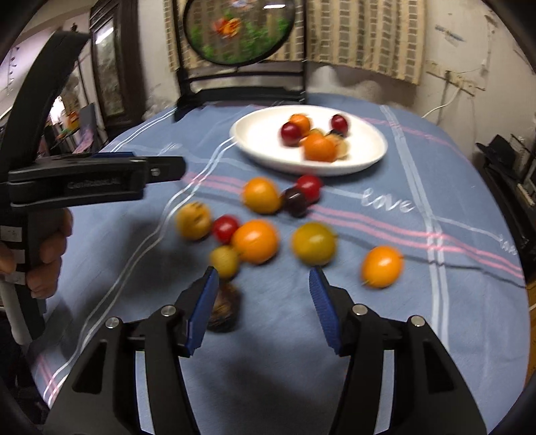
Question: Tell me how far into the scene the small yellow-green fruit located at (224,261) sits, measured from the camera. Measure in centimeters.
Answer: 16.4 centimeters

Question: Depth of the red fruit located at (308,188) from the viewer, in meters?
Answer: 0.220 meters

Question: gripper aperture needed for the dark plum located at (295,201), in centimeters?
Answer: 2.6 centimeters

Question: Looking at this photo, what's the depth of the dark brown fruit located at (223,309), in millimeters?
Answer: 138 millimeters

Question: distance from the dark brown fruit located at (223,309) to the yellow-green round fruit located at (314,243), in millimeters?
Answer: 86 millimeters

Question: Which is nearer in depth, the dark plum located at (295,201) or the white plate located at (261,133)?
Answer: the dark plum

